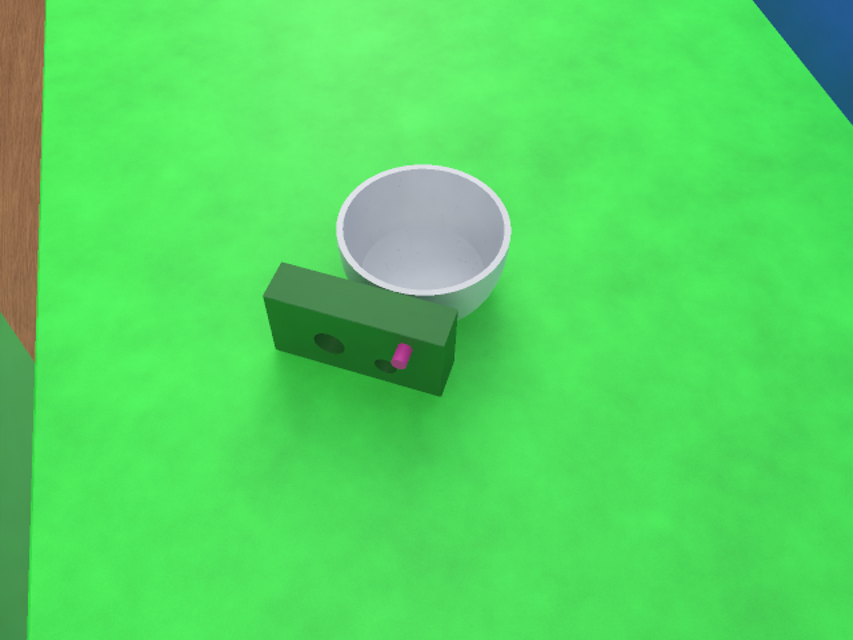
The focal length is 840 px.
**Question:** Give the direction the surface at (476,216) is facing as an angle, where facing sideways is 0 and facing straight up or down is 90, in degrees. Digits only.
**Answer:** 11

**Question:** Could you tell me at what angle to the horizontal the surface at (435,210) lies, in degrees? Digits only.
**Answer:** 72

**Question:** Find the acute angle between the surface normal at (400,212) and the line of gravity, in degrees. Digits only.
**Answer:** 72

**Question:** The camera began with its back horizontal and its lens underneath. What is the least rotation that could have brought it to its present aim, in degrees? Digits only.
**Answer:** 36

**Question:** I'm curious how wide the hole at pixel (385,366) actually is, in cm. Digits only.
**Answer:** 1.4

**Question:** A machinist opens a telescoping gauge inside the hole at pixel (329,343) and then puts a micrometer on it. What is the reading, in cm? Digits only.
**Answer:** 2.0

